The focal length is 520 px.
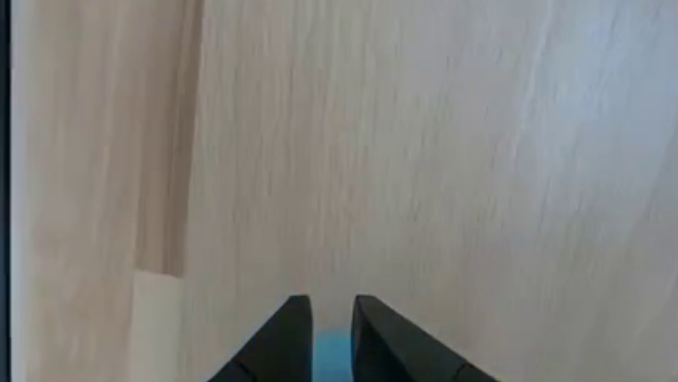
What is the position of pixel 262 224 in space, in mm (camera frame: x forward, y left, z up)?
(137, 21, -9)

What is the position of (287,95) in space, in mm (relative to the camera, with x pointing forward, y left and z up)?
(132, 13, 24)

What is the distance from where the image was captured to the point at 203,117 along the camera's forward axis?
5.30 inches

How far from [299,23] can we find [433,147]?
4.5 cm

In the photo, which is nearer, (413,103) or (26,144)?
(413,103)

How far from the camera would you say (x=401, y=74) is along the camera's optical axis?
0.424ft

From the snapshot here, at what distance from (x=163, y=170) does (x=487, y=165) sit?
0.114 m

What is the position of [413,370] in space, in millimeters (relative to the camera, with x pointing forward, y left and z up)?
(71, -10, -25)

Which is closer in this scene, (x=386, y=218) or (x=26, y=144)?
(x=386, y=218)

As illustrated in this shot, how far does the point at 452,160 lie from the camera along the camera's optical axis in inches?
5.17

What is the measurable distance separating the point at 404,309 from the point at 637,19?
85 millimetres

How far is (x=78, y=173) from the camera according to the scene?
0.188 metres

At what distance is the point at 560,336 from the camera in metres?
0.130

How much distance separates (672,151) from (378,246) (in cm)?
7.0

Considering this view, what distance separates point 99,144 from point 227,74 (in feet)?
0.268

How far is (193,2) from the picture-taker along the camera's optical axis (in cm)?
17.5

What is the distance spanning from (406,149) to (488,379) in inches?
2.81

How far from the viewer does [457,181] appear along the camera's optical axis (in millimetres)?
132

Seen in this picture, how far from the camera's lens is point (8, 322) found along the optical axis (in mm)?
202

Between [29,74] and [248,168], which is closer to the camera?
[248,168]

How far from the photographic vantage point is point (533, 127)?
0.423 ft
